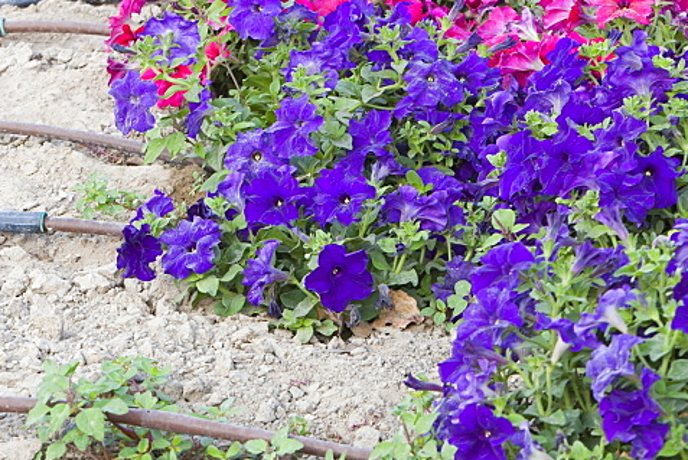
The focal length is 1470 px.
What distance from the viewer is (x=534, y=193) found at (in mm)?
3199

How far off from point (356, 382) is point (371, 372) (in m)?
0.05

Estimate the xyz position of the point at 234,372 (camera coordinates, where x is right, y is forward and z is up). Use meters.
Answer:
(-0.23, 3.11, -0.30)

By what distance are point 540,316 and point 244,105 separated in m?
1.24

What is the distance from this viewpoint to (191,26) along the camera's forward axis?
12.4 feet

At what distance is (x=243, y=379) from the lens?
3.10m

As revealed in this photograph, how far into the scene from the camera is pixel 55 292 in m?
3.37

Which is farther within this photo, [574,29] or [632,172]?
[574,29]

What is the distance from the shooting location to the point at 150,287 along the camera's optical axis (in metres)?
3.43

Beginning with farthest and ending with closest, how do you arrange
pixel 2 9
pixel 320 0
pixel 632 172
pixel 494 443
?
pixel 2 9
pixel 320 0
pixel 632 172
pixel 494 443

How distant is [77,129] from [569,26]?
1.37 meters

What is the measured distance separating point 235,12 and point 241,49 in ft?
0.60

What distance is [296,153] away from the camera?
3306 millimetres

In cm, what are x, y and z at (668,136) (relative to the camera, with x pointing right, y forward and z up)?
(70, 319, 20)

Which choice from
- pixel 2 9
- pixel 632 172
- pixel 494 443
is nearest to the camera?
pixel 494 443

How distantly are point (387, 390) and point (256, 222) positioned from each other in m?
0.50

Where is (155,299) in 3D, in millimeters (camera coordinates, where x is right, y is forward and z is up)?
(-433, 3383, -159)

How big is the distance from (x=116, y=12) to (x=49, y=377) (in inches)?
79.0

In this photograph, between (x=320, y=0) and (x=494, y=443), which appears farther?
(x=320, y=0)

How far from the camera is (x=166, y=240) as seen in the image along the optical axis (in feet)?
10.9

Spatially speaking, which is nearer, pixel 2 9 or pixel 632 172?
pixel 632 172

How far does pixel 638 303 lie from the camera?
8.34 feet

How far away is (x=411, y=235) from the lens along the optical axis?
3257 mm
